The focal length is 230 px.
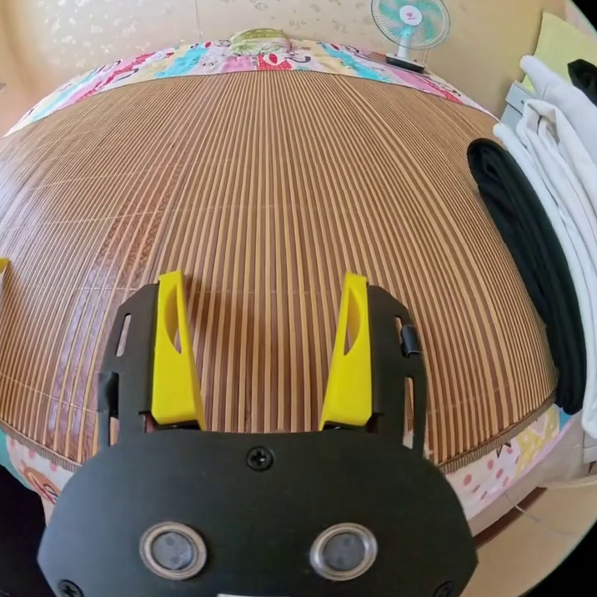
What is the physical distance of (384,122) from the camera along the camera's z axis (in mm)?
322

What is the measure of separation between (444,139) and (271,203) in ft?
1.292

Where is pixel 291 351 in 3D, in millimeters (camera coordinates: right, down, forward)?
(-4, 33, 146)

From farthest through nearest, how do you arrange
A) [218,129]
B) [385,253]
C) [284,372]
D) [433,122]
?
1. [433,122]
2. [218,129]
3. [385,253]
4. [284,372]

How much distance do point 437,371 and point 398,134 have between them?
355 mm

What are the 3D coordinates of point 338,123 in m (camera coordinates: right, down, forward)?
(0.072, -0.267, 0.302)

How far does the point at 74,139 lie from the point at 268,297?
20.14 inches

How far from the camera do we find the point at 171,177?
0.691 ft

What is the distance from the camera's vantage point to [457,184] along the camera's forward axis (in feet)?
0.866

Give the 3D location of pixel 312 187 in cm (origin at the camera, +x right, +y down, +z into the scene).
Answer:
(1.6, -11.1, 22.0)

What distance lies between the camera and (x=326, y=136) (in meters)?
0.277

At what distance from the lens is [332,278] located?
17.6 centimetres

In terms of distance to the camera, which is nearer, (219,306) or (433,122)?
(219,306)

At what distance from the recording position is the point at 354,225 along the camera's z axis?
0.203 meters

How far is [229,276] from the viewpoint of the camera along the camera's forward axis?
0.165m

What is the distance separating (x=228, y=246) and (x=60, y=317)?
15.9 centimetres

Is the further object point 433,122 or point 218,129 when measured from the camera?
point 433,122

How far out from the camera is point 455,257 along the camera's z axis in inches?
7.92

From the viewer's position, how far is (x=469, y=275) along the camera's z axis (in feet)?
0.633

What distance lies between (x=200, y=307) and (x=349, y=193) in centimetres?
18.0

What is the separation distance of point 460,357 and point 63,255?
0.361 m

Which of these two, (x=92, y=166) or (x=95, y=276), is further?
(x=92, y=166)

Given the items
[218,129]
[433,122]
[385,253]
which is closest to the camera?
[385,253]
